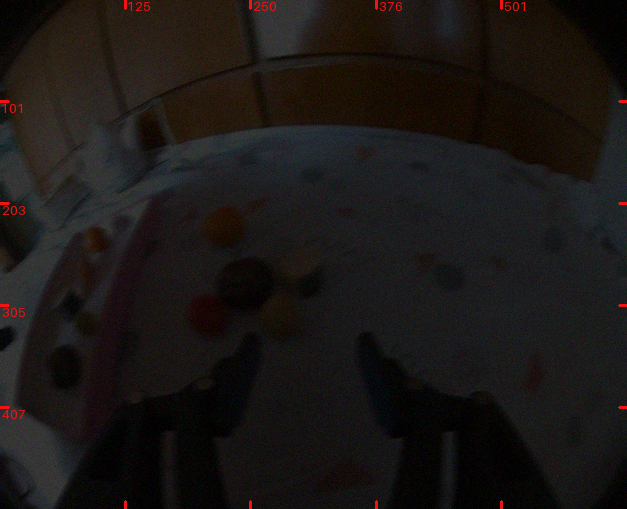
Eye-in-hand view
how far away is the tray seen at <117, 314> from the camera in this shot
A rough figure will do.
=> Around 6 inches
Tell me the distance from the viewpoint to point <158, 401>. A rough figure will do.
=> Around 3 inches
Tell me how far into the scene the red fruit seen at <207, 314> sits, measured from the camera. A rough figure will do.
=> Around 6 inches
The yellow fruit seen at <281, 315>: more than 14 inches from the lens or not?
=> No
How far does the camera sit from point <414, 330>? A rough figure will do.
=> Around 6 inches
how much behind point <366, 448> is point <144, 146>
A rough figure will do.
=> Around 13 inches
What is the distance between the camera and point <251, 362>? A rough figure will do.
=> Around 4 inches
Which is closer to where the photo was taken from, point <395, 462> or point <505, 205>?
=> Point <395, 462>
